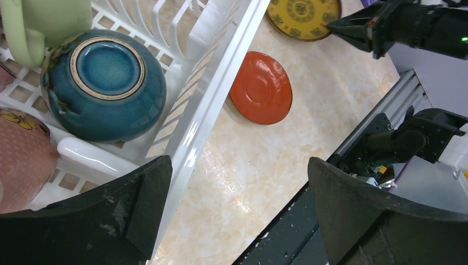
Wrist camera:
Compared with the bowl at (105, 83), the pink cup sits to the left in the photo.
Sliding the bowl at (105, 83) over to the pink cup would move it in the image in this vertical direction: down.
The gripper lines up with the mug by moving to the left.
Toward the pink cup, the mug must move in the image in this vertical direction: down.
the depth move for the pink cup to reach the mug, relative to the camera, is farther
